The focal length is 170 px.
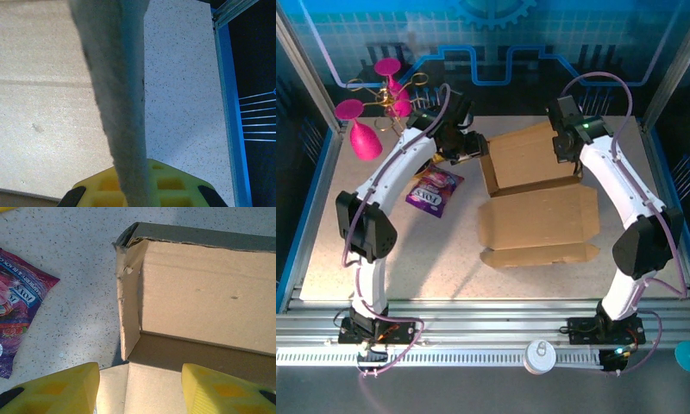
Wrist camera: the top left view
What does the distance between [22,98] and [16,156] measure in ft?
0.325

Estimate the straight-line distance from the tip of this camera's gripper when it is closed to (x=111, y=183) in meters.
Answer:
0.025

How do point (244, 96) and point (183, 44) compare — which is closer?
point (183, 44)

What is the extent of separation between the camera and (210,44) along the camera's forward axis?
0.447 metres

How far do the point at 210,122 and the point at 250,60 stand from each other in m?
0.199

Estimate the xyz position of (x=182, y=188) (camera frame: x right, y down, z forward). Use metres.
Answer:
(0.017, 0.032, 0.065)

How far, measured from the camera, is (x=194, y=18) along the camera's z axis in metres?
0.441

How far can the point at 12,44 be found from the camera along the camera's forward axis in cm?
29.3

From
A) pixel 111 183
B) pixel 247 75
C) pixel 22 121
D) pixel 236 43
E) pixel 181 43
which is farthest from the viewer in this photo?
pixel 236 43

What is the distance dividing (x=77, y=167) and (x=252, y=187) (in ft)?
1.414

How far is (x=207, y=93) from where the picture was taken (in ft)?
1.374

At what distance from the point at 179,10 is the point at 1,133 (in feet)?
1.535

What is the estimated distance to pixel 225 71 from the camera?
463mm

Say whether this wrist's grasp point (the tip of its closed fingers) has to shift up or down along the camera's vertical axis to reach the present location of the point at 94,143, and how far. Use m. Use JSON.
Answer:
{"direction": "down", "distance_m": 0.032}

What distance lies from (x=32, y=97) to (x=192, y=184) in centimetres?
31.1

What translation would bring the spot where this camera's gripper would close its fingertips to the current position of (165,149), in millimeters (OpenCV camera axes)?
(55, 58, 263)

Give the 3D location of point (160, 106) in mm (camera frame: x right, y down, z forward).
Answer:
(48, 3, 367)

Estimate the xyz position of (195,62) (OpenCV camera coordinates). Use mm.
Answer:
(142, -107, 420)

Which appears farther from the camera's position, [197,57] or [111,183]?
[197,57]

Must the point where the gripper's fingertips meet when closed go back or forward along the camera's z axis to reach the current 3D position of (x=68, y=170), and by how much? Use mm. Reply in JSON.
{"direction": "forward", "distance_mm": 195}

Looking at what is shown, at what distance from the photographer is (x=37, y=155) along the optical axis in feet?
0.934

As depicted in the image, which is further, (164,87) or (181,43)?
(181,43)

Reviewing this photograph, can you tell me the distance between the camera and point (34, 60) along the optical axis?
0.974 feet

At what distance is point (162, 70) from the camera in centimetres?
38.2

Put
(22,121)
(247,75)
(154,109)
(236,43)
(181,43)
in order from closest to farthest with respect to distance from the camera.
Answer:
1. (22,121)
2. (154,109)
3. (181,43)
4. (247,75)
5. (236,43)

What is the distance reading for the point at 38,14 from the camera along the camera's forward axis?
304 millimetres

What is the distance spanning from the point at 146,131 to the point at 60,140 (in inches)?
6.34
